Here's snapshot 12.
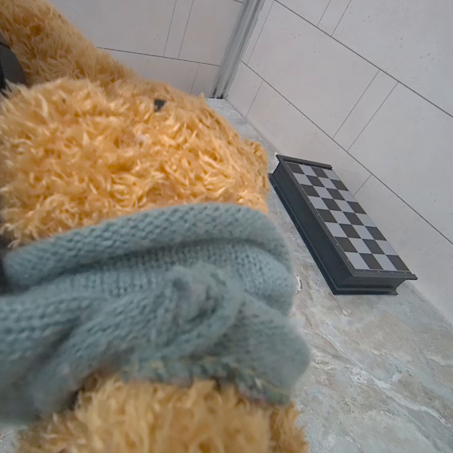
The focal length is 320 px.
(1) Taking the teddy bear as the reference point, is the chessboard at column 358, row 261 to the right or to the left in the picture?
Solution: Right.
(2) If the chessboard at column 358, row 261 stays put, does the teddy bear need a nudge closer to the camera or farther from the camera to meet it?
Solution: Farther.
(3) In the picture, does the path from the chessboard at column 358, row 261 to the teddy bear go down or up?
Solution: Down.
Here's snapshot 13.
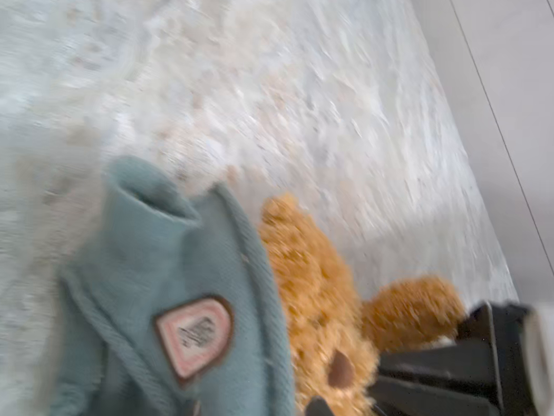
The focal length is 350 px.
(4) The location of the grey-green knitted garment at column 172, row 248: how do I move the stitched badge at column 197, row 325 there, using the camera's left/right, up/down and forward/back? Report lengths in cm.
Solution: Left by 1.2 cm; up by 3.2 cm; forward by 0.3 cm.
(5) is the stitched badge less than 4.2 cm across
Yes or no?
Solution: Yes.
